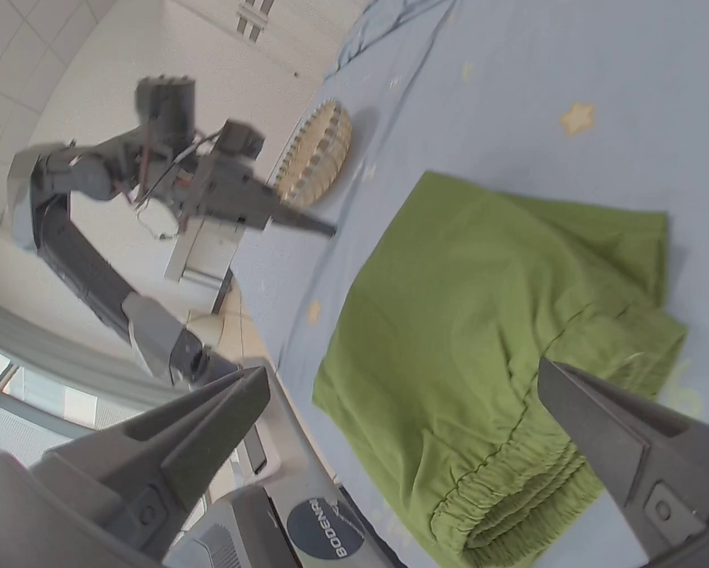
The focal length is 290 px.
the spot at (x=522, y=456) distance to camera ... 13.9cm
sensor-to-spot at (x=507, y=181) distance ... 23.3cm
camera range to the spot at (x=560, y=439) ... 12.7cm
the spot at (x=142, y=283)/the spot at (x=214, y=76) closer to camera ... the spot at (x=214, y=76)
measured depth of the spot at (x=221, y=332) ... 323.6cm
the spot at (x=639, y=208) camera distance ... 13.3cm
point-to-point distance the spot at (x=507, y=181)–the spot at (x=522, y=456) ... 22.1cm
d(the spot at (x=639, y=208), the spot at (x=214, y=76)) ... 323.3cm
